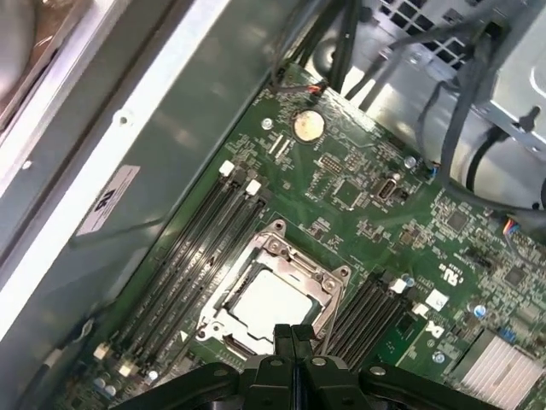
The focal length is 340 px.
depth at the spot at x=94, y=49 - 81mm.
the spot at x=444, y=315 vs the spot at x=188, y=103 nearer camera - The spot at x=188, y=103.
range the spot at x=188, y=103 to the spot at x=364, y=282 - 170mm.
depth of the spot at x=364, y=282 - 238mm.
farther object (the spot at x=120, y=138 | the spot at x=376, y=298) - The spot at x=376, y=298.
viewer distance to the spot at x=303, y=332 - 135mm.
spatial distance the spot at x=303, y=332 to the spot at x=444, y=315 - 158mm.
